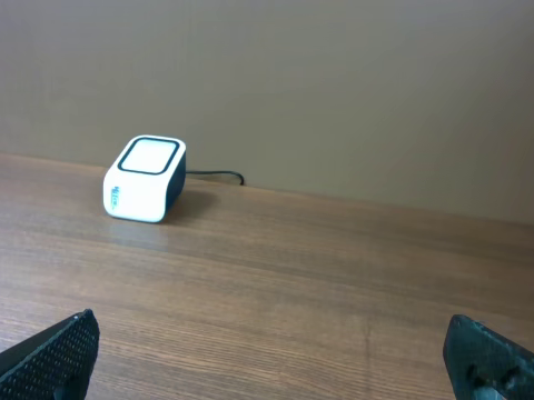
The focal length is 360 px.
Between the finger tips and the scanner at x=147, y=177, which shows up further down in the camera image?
the finger tips
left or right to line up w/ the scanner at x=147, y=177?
left
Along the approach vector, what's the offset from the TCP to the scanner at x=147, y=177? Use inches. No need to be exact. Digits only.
15
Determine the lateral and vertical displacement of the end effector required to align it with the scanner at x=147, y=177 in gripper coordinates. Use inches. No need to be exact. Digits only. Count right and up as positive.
[-7, -4]
